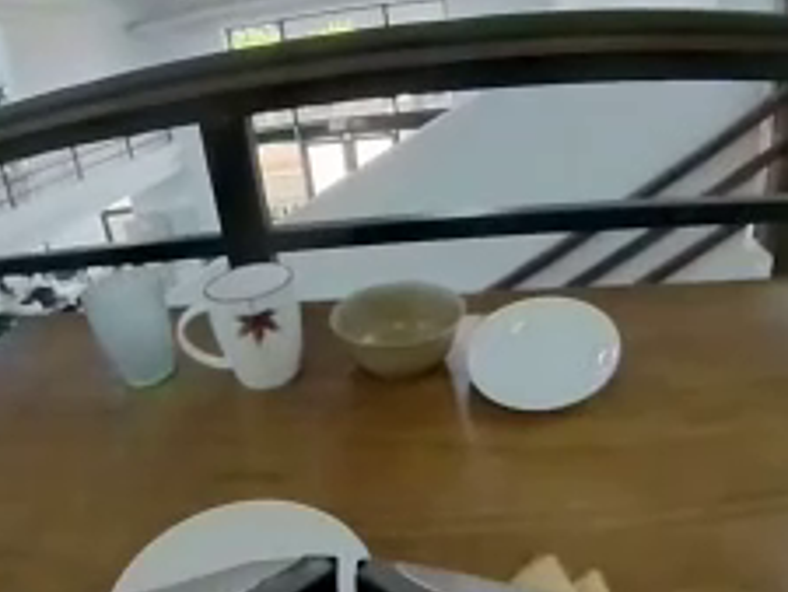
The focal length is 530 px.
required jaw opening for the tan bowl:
0.106 meters.
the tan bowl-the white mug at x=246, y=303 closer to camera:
The white mug.
